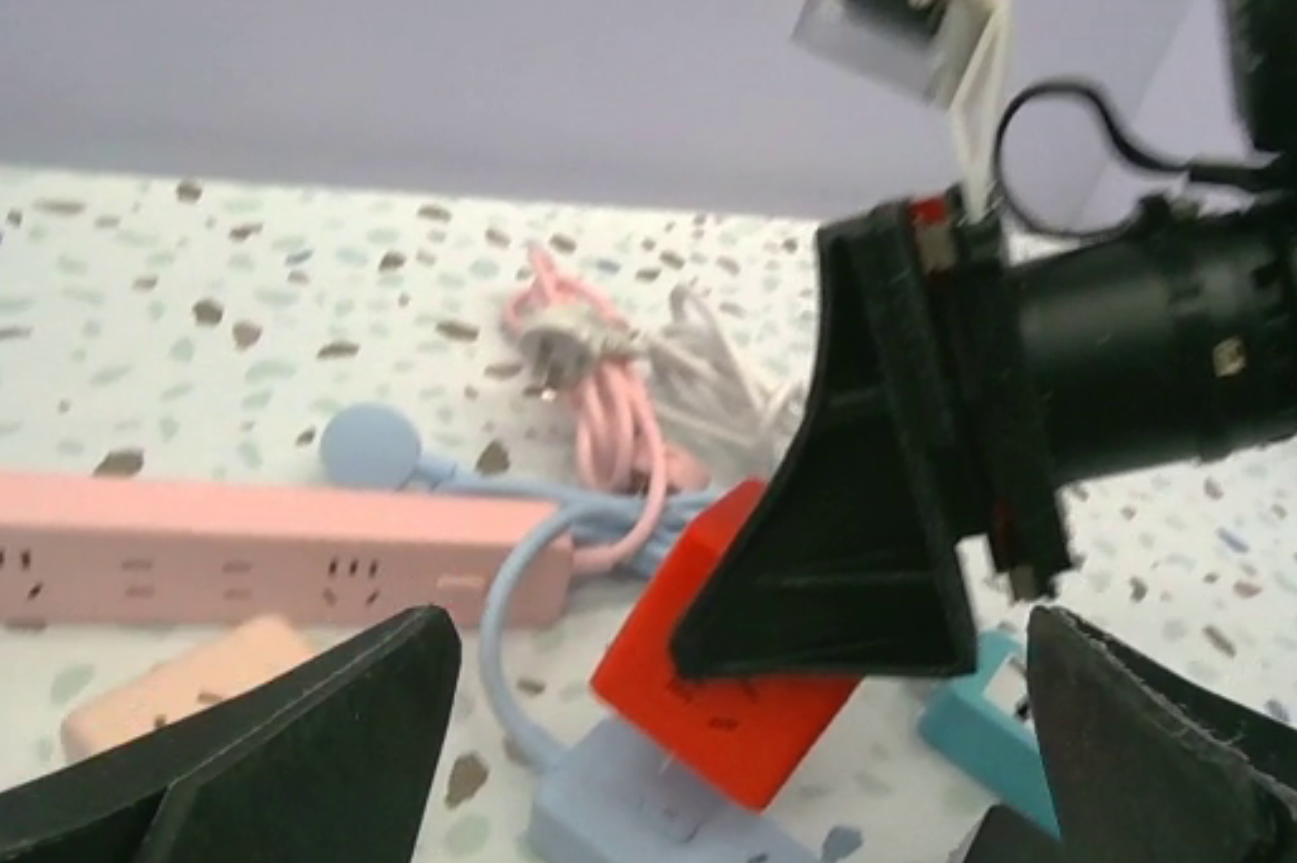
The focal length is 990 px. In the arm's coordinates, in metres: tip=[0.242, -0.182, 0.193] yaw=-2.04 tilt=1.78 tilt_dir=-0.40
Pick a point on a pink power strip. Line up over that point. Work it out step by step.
Pink power strip: at (134, 551)
Spot straight below the gripper: below the picture
Error right in the picture ≈ -0.160 m
Error up in the picture ≈ 0.126 m
Picture right, in the arm's axes = (cos(yaw), sin(yaw)) = (cos(-2.04), sin(-2.04)) = (-0.452, -0.892)
Picture up, in the arm's axes = (-sin(yaw), cos(yaw)) = (0.892, -0.452)
Move = error right * picture right + error up * picture up = -0.160 * (-0.452, -0.892) + 0.126 * (0.892, -0.452) = (0.185, 0.086) m
Goal = tip + move = (0.242, -0.182) + (0.185, 0.086) = (0.427, -0.096) m
Length of the move = sqrt(0.185^2 + 0.086^2) = 0.204 m
Lined up already (within 0.02 m)? 0.204 >= 0.02, so no
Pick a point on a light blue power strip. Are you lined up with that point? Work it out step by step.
Light blue power strip: at (975, 725)
Spot straight below the gripper: below the picture
Error right in the picture ≈ 0.132 m
Error up in the picture ≈ 0.143 m
Picture right, in the arm's axes = (cos(yaw), sin(yaw)) = (cos(-2.04), sin(-2.04)) = (-0.452, -0.892)
Picture up, in the arm's axes = (-sin(yaw), cos(yaw)) = (0.892, -0.452)
Move = error right * picture right + error up * picture up = 0.132 * (-0.452, -0.892) + 0.143 * (0.892, -0.452) = (0.068, -0.182) m
Goal = tip + move = (0.242, -0.182) + (0.068, -0.182) = (0.310, -0.364) m
Length of the move = sqrt(0.068^2 + (-0.182)^2) = 0.194 m
Lined up (within 0.02 m)? 0.194 >= 0.02, so no
